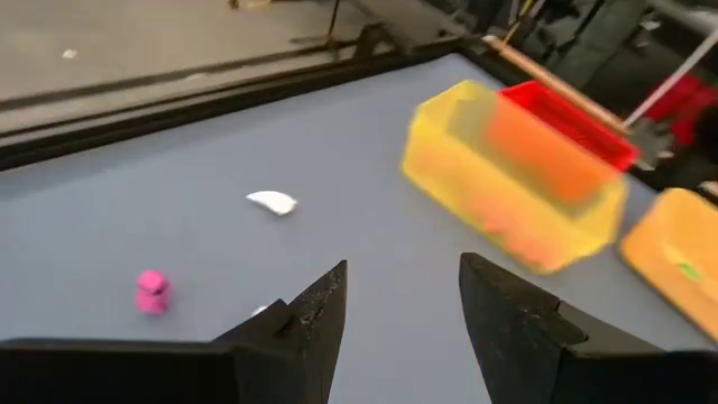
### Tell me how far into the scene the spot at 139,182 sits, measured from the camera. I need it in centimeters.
Maybe 26.0cm.

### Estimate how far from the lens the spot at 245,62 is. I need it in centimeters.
186.2cm.

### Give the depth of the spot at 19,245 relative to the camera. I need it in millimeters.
208mm or so.

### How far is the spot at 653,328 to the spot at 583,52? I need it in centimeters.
It's about 344.6cm.

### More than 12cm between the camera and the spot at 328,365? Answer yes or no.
no

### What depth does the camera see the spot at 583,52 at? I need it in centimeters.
Around 302.3cm.

